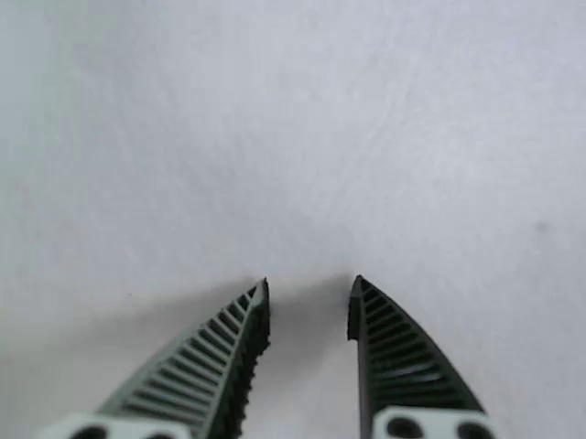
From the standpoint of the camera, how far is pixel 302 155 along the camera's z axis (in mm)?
129

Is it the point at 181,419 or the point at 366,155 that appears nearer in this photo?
the point at 181,419

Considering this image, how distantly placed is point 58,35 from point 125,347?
0.09 meters

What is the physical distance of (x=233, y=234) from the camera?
0.408 feet

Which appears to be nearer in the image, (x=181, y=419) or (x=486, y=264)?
(x=181, y=419)

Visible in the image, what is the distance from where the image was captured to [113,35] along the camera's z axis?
0.12 m

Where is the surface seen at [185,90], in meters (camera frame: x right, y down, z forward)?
(-0.032, -0.040, 0.125)

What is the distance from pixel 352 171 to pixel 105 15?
0.09 m

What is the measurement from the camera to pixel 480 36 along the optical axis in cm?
13.9

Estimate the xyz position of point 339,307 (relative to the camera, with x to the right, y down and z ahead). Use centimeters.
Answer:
(1.4, 2.7, 12.7)

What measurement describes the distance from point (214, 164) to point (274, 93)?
0.03 meters

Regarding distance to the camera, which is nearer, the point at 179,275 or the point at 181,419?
the point at 181,419

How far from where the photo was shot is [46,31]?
0.12m

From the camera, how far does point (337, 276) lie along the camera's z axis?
0.13 metres

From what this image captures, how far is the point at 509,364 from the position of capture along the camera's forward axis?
0.434 ft

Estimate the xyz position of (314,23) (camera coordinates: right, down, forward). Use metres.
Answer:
(0.007, -0.063, 0.132)

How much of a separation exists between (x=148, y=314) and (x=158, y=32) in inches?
3.31

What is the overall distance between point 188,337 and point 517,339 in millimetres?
104

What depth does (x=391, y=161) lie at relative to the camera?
0.13 m

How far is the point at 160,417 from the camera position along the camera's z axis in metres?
0.08
